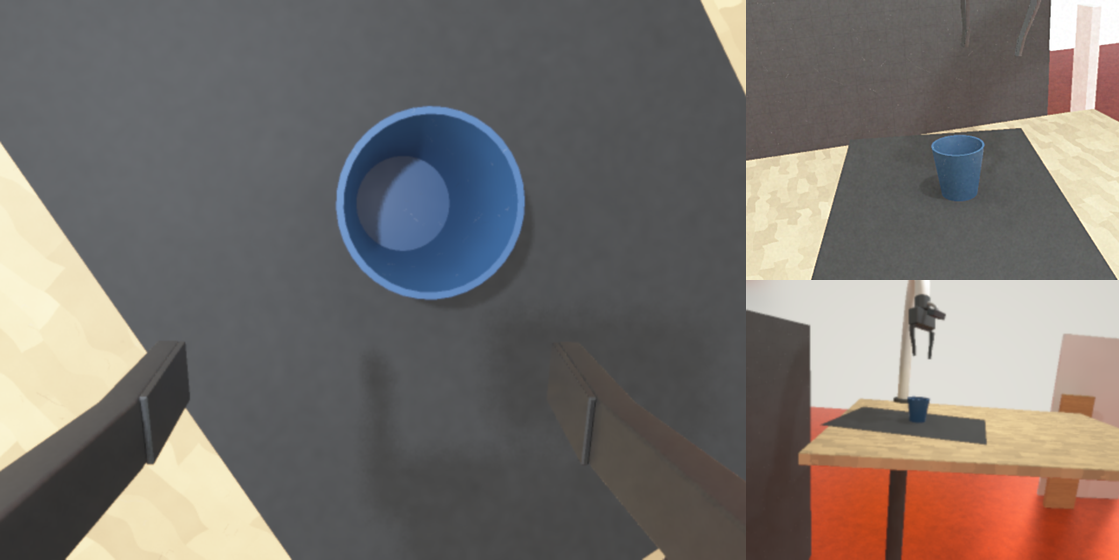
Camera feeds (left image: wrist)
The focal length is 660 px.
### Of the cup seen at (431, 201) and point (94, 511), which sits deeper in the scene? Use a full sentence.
Measured from the camera, the farther of the cup seen at (431, 201) and point (94, 511) is the cup seen at (431, 201).

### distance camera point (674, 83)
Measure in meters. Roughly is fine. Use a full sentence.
From where the picture was taken, point (674, 83) is about 0.37 m away.

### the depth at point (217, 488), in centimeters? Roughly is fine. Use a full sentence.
In this image, the depth of point (217, 488) is roughly 37 cm.

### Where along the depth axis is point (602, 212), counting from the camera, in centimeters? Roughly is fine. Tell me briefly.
Point (602, 212) has a depth from the camera of 38 cm.

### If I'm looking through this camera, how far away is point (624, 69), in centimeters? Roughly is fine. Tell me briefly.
Looking through the camera, point (624, 69) is about 37 cm away.

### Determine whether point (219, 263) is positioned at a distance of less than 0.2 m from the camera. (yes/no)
no

